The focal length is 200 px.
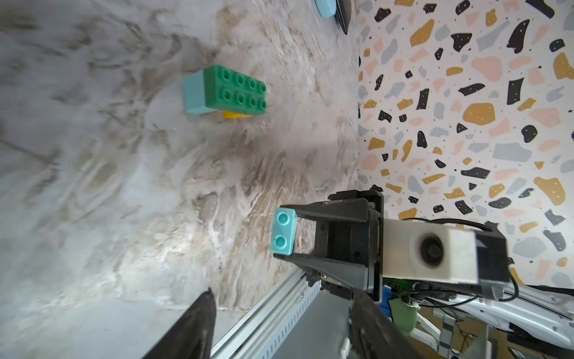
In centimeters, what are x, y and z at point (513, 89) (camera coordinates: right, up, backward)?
(55.5, 22.0, -48.7)

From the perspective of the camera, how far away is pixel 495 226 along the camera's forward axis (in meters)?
0.564

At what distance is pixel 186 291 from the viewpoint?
0.232 meters

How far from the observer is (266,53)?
30.0cm

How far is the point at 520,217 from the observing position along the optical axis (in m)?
0.531

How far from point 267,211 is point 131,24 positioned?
253mm

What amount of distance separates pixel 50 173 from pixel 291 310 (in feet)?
1.328

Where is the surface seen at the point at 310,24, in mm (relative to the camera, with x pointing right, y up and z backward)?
(52, 291, -385)

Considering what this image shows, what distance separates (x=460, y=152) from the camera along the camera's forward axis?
0.568 meters

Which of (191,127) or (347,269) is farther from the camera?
(191,127)

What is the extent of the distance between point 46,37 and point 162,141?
0.092 meters

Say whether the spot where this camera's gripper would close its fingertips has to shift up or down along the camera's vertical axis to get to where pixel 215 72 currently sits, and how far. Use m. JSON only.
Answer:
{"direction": "up", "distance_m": 0.144}

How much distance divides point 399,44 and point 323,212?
65.7cm

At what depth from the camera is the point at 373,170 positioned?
71.8 cm

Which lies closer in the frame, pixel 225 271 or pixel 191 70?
pixel 191 70

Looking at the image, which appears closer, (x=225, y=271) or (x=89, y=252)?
(x=89, y=252)

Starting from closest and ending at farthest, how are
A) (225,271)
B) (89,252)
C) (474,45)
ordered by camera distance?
(89,252), (225,271), (474,45)

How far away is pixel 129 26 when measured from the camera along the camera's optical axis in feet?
0.566

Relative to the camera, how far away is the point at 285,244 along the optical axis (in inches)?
6.07

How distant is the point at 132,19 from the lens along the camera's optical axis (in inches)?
6.85

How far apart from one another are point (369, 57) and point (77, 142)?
739 millimetres

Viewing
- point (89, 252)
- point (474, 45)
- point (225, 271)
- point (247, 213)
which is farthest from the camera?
point (474, 45)

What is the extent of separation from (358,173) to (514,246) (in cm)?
45.1

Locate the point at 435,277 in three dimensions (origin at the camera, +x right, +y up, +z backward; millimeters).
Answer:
(101, -56, -134)

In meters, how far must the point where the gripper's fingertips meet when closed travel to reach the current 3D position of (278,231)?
0.064

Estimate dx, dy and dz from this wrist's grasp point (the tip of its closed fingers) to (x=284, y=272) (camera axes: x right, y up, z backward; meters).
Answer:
(0.001, -0.101, -0.287)

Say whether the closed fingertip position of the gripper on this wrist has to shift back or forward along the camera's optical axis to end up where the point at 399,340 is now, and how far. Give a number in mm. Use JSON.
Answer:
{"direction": "back", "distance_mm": 31}
